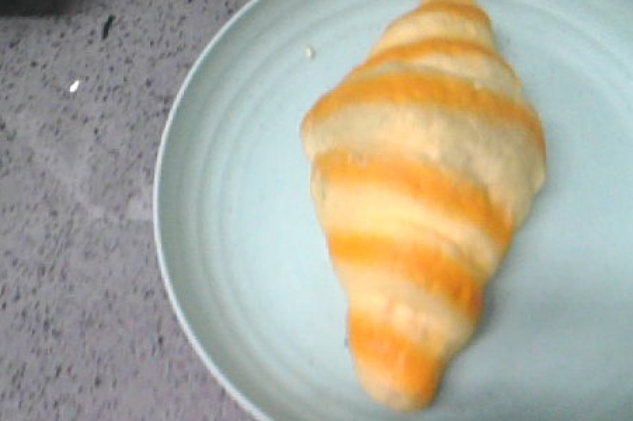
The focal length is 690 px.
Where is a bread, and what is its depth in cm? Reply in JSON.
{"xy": [425, 146], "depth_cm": 21.6}
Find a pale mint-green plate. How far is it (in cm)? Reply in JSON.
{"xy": [615, 291], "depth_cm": 24.3}
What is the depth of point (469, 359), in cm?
24.3
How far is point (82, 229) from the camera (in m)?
0.274
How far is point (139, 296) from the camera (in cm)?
26.4
